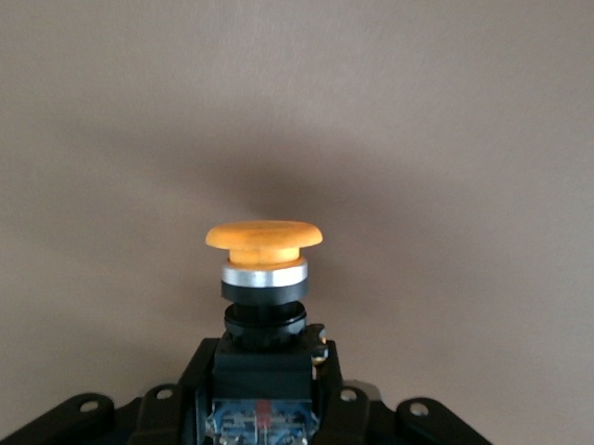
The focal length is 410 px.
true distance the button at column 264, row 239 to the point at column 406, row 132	13.3 cm
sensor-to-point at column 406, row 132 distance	22.8 cm
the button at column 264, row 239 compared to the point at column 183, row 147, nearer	The button at column 264, row 239
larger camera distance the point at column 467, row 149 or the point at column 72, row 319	The point at column 72, row 319
